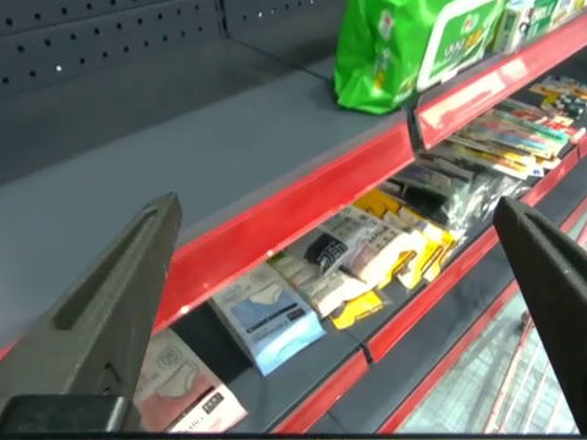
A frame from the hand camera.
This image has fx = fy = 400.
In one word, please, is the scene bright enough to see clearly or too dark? Bright
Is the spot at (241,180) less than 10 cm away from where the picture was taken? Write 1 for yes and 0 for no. 0
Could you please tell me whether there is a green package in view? Yes, there is a green package on the upper shelf.
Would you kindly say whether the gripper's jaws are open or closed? The gripper's jaws are open.
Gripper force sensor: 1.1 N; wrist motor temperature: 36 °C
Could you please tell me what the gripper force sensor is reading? 1.1 N
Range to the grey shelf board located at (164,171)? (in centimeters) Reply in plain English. The grey shelf board located at (164,171) sits about 31.8 cm away.
